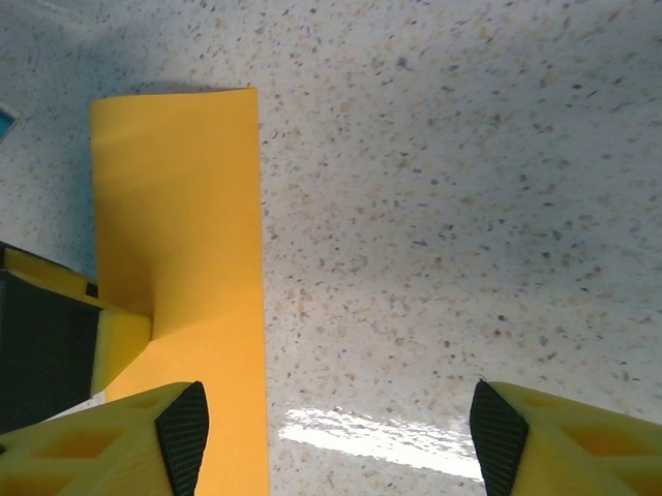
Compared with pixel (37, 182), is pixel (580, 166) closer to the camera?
yes

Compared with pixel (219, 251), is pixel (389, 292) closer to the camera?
yes

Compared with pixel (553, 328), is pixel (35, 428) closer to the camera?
yes

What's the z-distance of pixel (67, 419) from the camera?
72 mm

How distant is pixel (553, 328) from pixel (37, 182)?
306 mm

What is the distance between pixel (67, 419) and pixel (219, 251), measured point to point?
123 mm

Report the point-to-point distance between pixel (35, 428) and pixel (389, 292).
114 mm

